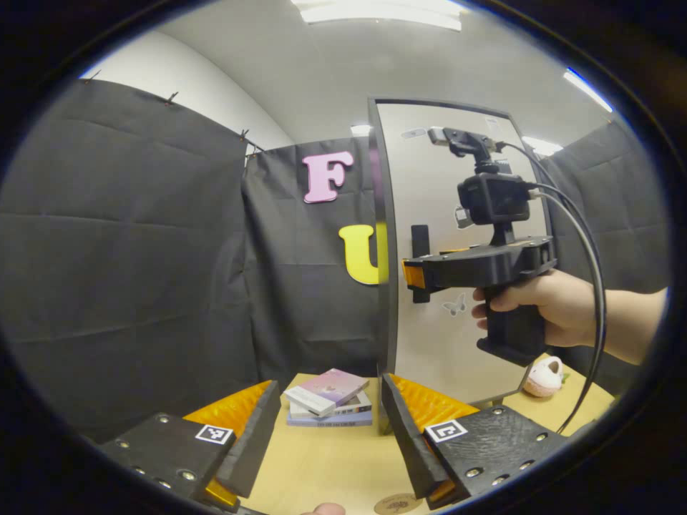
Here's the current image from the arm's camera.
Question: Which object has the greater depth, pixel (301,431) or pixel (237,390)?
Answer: pixel (237,390)

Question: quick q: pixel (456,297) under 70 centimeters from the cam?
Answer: yes

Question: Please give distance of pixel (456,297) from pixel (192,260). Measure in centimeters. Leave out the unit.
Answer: 99.1

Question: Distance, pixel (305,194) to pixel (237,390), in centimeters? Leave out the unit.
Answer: 126.6

